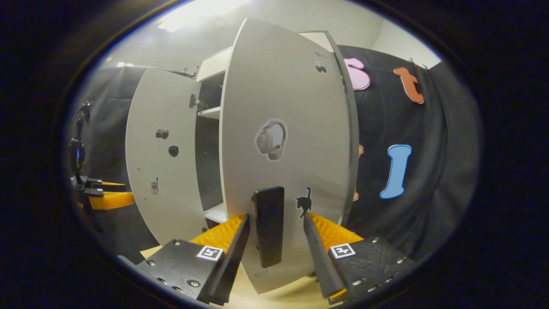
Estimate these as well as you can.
(1) What's the depth of the surface at 215,183 in this frame?
(1) 559 mm
(2) 118 mm
(3) 198 mm
(4) 333 mm
Solution: (1)
(2) what depth is the surface at 242,243 at
(1) 38 mm
(2) 61 mm
(3) 156 mm
(4) 98 mm
Solution: (4)
(3) What's the range from the camera to the surface at 353,63?
(1) 970 mm
(2) 226 mm
(3) 468 mm
(4) 109 mm
Solution: (3)
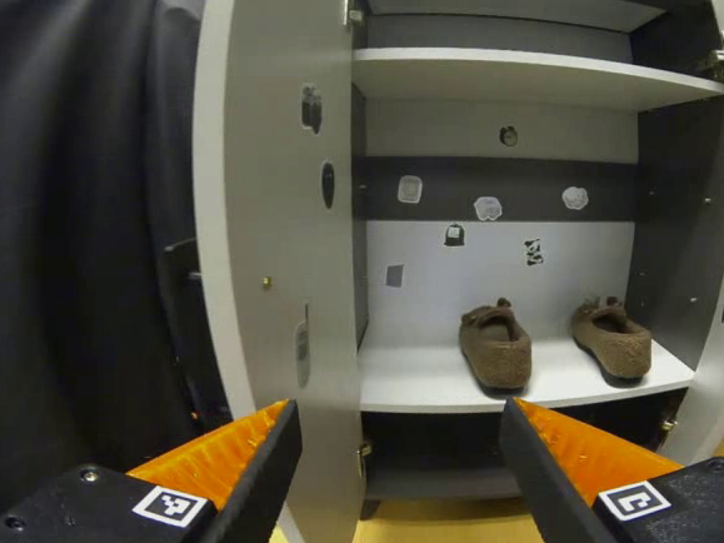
(4) What's the depth of the surface at 63,170 in this frame?
(1) 508 mm
(2) 263 mm
(3) 136 mm
(4) 982 mm
Solution: (1)
(5) what depth is the surface at 385,502 at
(1) 626 mm
(2) 1229 mm
(3) 2416 mm
(4) 4746 mm
Solution: (1)
(6) What's the range from the camera to the surface at 169,372?
(1) 768 mm
(2) 439 mm
(3) 143 mm
(4) 250 mm
Solution: (1)
